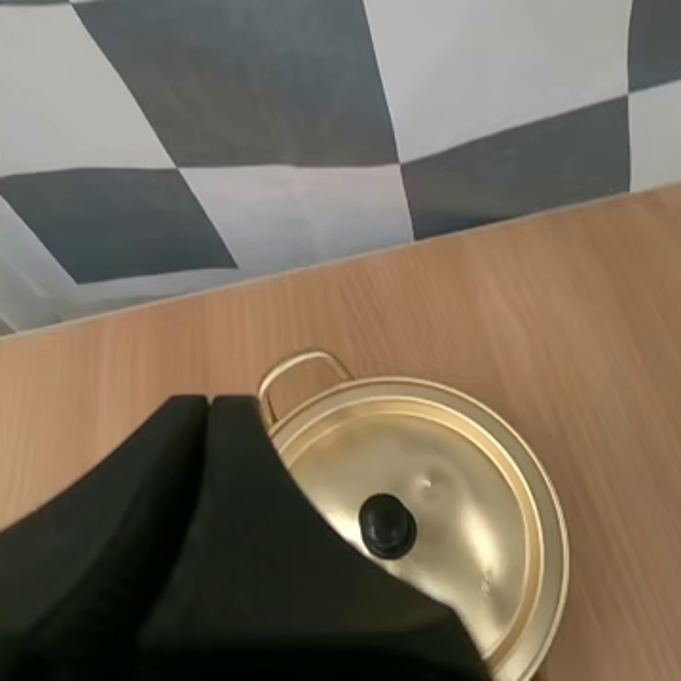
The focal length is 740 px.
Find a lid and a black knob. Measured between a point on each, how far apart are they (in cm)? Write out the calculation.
Lid: at (420, 475), depth ≈ 39.0 cm
Black knob: at (386, 522), depth ≈ 34.8 cm
Offset in the image plane ≈ 2.5 cm
Depth offset = 39.0 - 34.8 = 4.2 cm
Straight-line distance = √(offset in the image plane² + depth offset²) = √(2.5² + 4.2²) = 4.9 cm
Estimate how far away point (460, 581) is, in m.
0.357
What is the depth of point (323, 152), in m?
0.505
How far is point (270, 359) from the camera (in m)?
0.521
